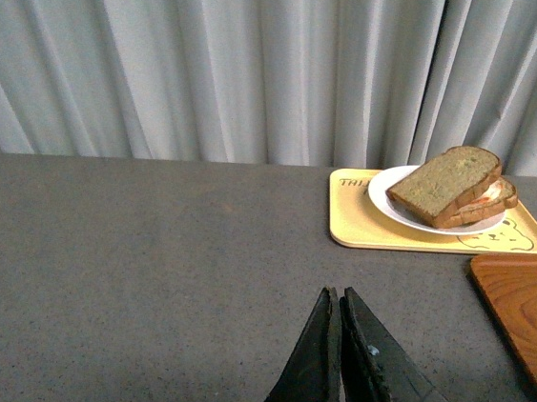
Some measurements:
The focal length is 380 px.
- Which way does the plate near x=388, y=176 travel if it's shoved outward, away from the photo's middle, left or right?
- right
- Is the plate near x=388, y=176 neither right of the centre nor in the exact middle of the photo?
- no
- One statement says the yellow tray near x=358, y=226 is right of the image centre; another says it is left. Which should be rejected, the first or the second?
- the second
